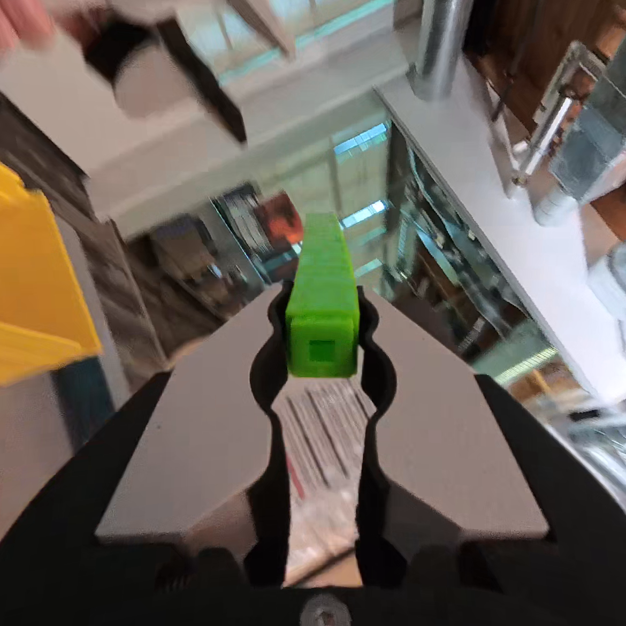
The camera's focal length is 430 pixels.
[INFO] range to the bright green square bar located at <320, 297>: 11.9 cm
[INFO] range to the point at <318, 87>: 343.1 cm
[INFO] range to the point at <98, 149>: 330.1 cm
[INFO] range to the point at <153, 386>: 9.2 cm
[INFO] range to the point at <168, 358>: 325.8 cm
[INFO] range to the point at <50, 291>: 47.8 cm
